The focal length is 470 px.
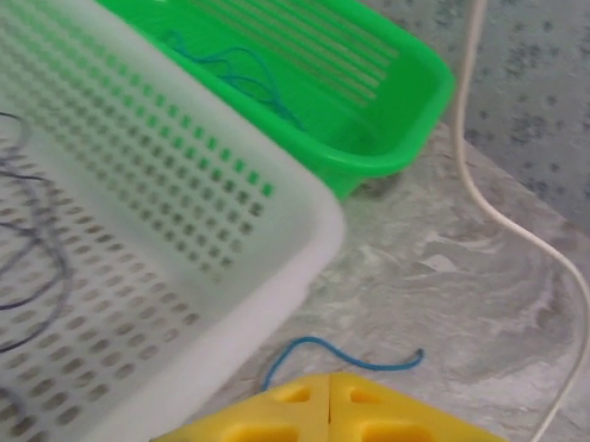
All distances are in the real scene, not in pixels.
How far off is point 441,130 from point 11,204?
463 millimetres

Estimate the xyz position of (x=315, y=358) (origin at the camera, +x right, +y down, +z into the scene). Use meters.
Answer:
(0.013, 0.087, 0.296)

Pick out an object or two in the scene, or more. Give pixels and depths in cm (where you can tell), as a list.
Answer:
- green plastic basket (429, 86): 44.0 cm
- thin blue cable (339, 355)

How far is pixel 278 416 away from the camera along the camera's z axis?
2.85 inches

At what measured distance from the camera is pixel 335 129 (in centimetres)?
47.7

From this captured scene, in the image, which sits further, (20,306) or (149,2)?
(149,2)

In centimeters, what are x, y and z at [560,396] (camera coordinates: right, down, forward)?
(20.0, 13.2, 33.7)

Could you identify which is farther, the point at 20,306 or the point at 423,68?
the point at 423,68

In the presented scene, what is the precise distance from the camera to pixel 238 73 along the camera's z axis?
0.48 meters

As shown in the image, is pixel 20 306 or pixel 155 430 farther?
pixel 20 306

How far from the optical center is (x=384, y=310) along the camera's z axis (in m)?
0.34

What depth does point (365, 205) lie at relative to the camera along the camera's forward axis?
0.42 metres

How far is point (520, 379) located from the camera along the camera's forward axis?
34.0 cm

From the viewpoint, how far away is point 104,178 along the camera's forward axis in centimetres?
30.9

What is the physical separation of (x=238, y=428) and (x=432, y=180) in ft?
1.47

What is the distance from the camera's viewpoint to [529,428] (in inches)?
12.30

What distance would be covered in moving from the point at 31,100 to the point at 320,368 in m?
0.26

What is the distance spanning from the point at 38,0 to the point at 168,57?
0.286ft
